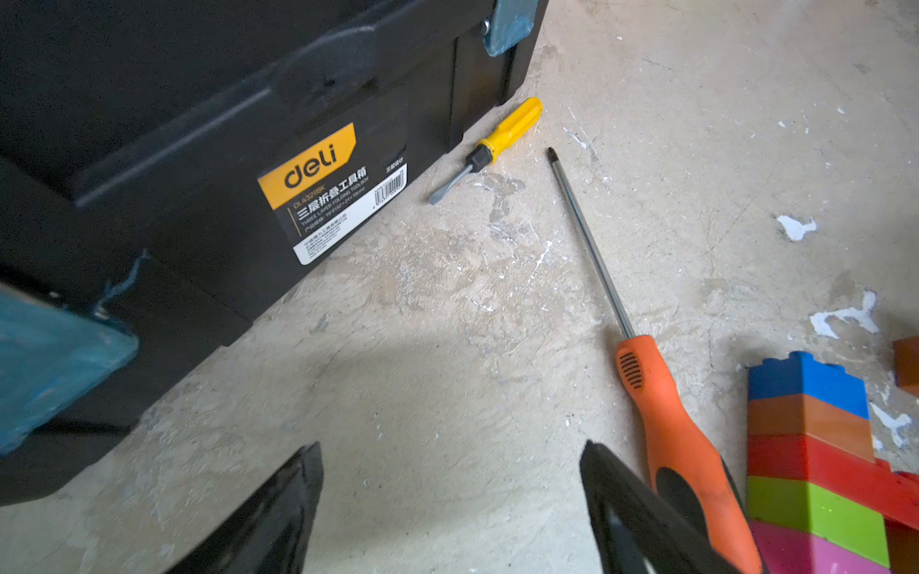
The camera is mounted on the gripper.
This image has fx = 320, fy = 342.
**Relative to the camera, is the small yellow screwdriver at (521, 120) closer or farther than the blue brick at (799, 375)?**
farther

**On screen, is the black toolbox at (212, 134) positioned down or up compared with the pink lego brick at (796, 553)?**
up

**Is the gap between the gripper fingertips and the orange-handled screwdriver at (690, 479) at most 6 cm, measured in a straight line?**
No

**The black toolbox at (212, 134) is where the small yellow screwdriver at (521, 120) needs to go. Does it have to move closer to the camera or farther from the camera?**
closer

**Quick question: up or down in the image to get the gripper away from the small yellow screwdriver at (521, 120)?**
down

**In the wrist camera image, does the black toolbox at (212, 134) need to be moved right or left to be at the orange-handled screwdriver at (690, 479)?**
right

